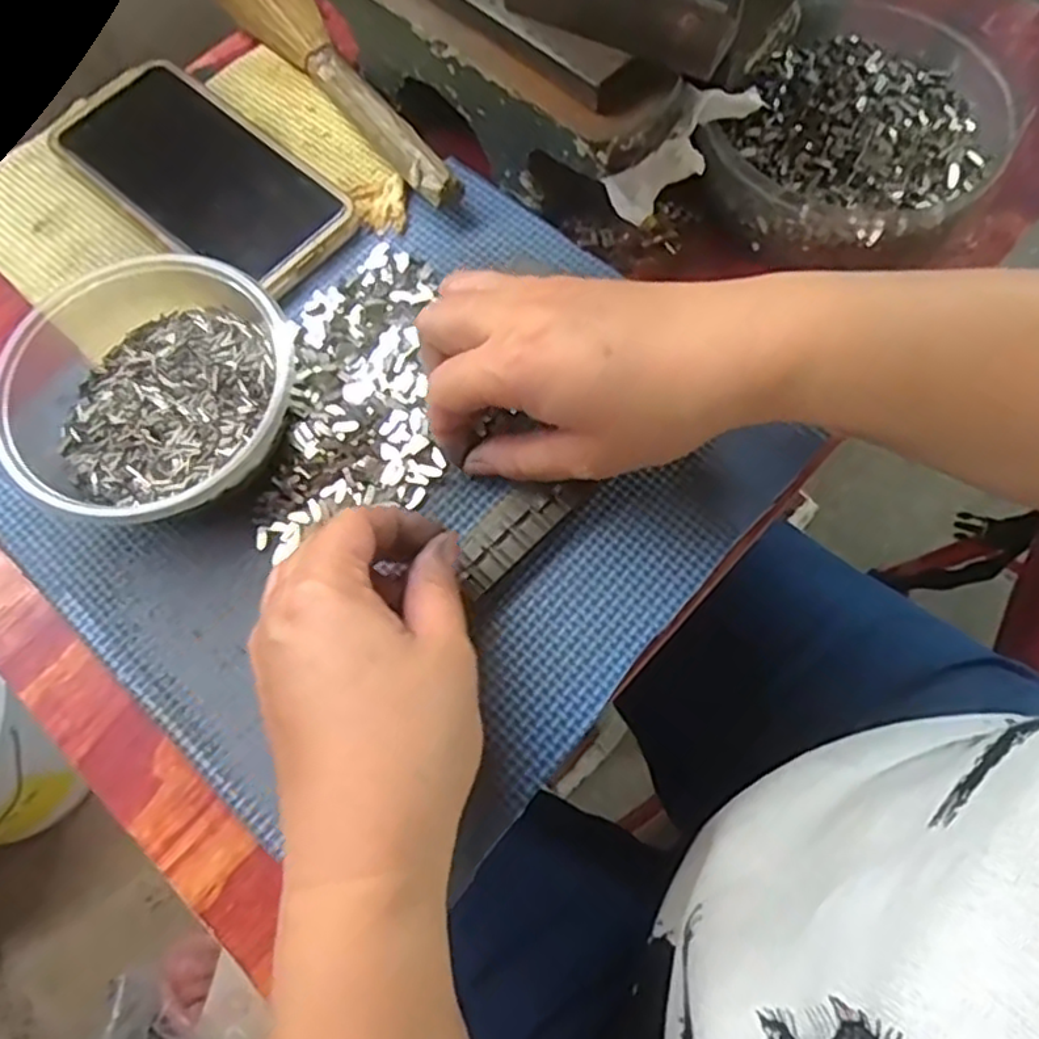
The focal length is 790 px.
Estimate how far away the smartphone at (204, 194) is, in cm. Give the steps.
Edge pixels: (89, 98), (312, 270)
True span across the line of sight ≈ 13.8 cm
Apparent span = √((312 − 89)² + (270 − 98)²) = 282 px
Depth = focal length × true span ÷ apparent span = 790 × 13.8 ÷ 282 = 38.7 cm
